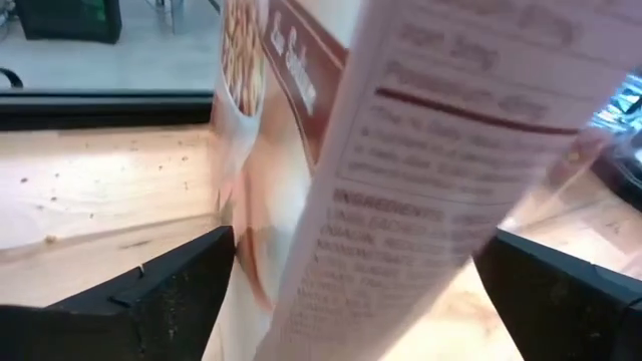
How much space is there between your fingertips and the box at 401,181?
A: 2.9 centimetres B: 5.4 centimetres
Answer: B: 5.4 centimetres
